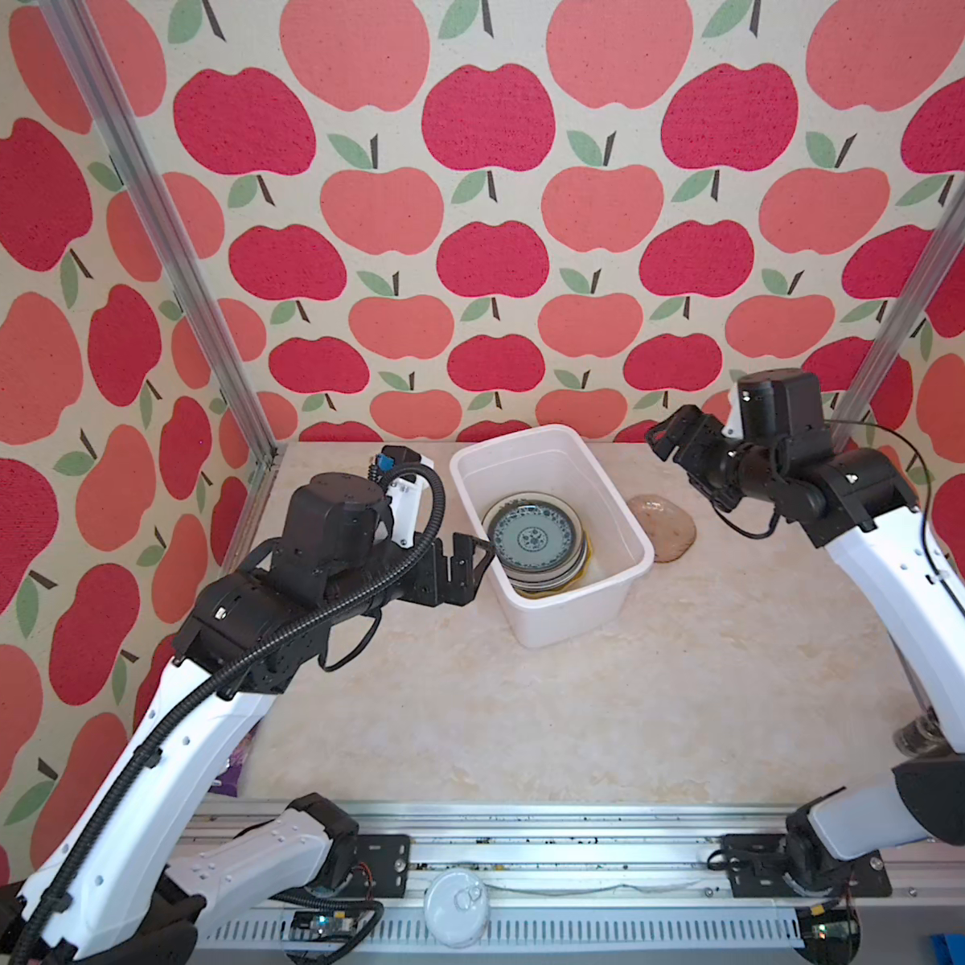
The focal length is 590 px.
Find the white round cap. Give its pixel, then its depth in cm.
(457, 900), 68.2 cm
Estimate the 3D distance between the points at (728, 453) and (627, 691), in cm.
45.9
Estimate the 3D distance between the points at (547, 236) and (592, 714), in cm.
75.2
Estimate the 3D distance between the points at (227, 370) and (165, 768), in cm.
87.5
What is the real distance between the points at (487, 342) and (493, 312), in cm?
6.1
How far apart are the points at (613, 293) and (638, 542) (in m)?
0.447
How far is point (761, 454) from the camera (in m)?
0.567
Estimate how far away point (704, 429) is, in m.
0.631
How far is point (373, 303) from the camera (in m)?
1.022
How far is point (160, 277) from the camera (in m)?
0.922
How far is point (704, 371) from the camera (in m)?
1.140
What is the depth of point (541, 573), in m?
0.977
